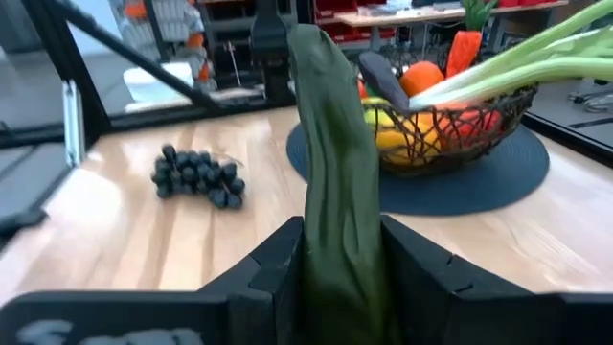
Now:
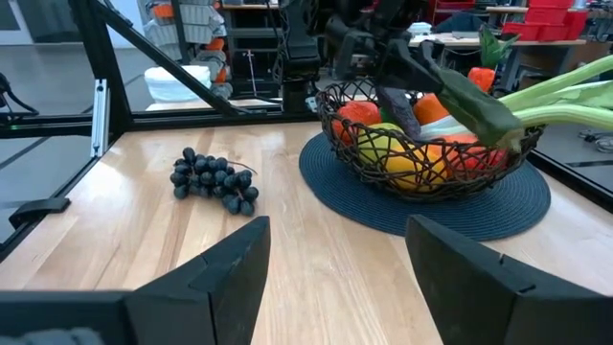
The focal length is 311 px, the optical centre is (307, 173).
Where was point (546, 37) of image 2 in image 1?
[527, 2]
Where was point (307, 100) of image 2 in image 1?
[290, 84]
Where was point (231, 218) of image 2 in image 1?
[219, 214]
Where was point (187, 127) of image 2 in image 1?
[167, 125]
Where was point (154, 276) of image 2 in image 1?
[140, 282]
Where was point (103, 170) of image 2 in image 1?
[82, 177]
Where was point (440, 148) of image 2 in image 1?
[430, 116]
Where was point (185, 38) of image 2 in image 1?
[162, 37]
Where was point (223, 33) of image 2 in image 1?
[201, 27]
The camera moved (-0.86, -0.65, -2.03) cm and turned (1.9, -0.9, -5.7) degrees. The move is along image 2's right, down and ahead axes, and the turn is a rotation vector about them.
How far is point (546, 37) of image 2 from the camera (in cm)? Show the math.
Same point in image 1: (527, 2)
Lens distortion: small
With the camera's turn undone = (527, 2) rotated by (-1.9, 0.9, 5.7) degrees = (546, 36)
Shift in y = 36 − 37 = -1 px, too small to triangulate
Depth ≈ 235.6 cm
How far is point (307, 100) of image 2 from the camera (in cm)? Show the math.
Same point in image 1: (290, 84)
Lens distortion: small
With the camera's turn undone = (290, 84) rotated by (-1.9, 0.9, 5.7) degrees = (303, 94)
Shift in y = 94 − 100 = -6 px, too small to triangulate
Depth ≈ 67.5 cm
